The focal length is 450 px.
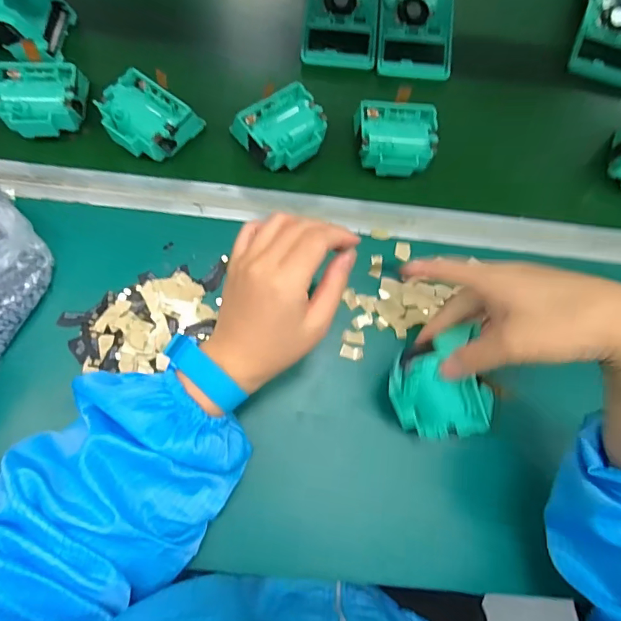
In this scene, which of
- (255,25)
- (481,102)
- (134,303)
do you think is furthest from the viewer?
(255,25)

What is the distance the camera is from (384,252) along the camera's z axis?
44.3 cm

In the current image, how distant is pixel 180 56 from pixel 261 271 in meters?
1.23

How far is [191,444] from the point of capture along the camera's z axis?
29.3 centimetres

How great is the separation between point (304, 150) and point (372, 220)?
9.3 centimetres

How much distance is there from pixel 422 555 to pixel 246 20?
1337mm

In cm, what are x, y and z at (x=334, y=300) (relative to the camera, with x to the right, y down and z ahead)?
(1.7, -0.7, 33.1)

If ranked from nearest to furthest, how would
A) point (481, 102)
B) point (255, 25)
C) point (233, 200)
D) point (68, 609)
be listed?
point (68, 609), point (233, 200), point (481, 102), point (255, 25)

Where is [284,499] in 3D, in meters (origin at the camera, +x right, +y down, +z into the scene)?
(-0.023, 0.160, 0.383)

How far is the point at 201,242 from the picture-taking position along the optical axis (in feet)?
1.38

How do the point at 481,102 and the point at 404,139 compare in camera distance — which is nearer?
the point at 404,139

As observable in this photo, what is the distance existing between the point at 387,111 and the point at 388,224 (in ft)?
0.36

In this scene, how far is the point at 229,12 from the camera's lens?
1.22m

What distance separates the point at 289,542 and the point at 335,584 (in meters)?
0.05

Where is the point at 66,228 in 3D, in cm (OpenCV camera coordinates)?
(-23.1, -7.7, 41.7)

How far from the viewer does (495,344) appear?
0.998 ft

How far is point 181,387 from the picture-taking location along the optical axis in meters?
0.32

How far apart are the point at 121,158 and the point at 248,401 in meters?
0.29

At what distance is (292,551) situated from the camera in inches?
14.82

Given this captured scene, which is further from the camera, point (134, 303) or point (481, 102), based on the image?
point (481, 102)

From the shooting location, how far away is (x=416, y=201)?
48.3cm

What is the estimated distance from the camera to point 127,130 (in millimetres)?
421

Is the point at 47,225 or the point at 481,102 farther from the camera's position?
the point at 481,102
